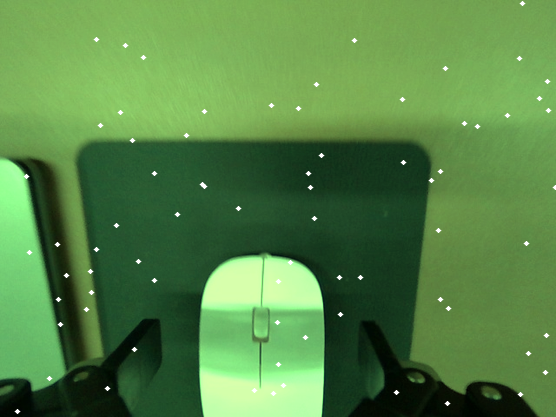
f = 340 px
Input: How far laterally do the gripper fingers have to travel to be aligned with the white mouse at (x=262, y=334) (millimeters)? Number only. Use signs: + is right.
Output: +2
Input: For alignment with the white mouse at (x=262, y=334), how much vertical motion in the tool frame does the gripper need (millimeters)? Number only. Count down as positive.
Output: -6
